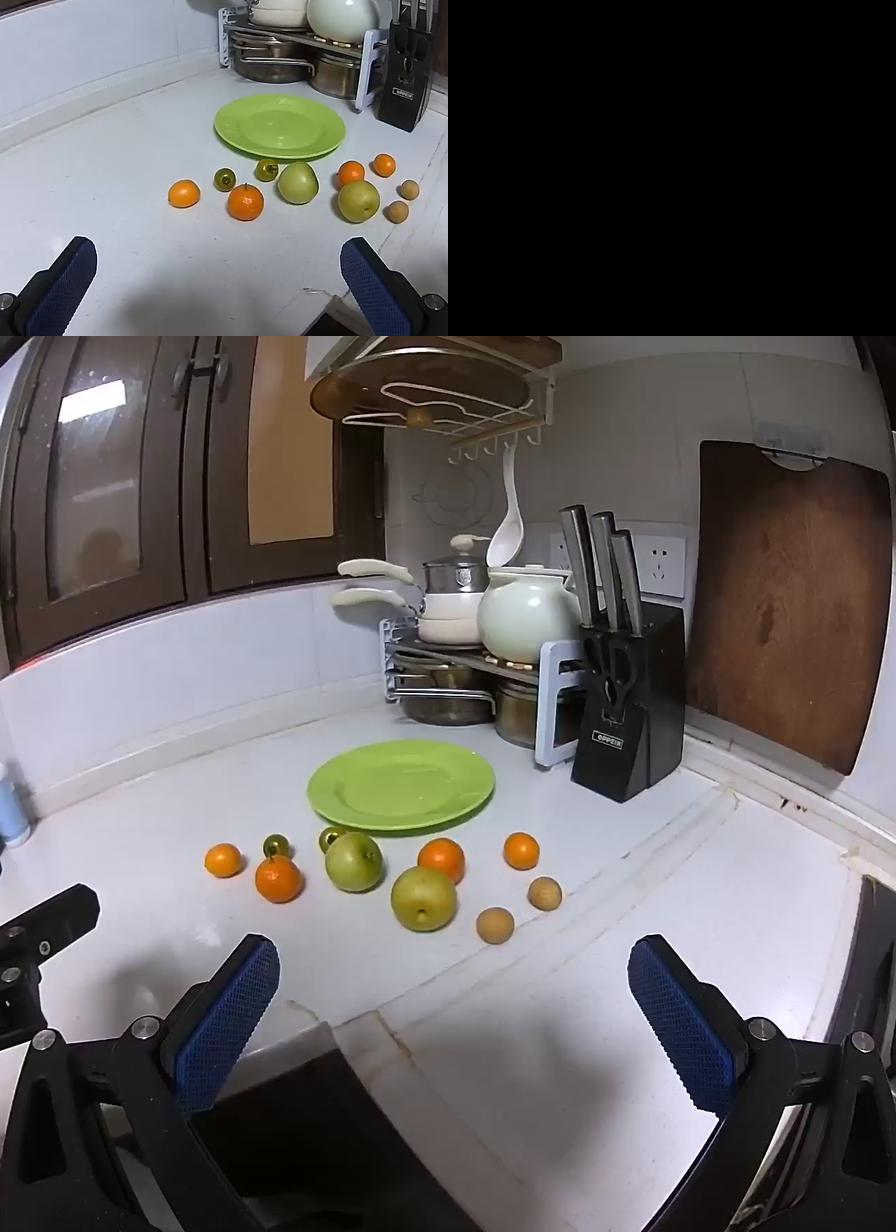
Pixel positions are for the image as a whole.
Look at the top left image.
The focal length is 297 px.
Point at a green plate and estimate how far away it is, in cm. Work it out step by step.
Position in the image: (313, 137)
Opposite edges: (214, 117), (344, 138)
Size in pixels = sqrt((344 - 214)^2 + (138 - 117)^2) = 132 px
Real size: about 21.9 cm
Distance = focal length * real size / size in pixels = 297 * 21.9 / 132 = 49.3 cm
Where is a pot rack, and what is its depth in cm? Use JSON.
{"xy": [296, 37], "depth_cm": 57.2}
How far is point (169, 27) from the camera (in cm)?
64.8
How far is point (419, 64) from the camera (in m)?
0.412
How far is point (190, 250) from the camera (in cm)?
29.9
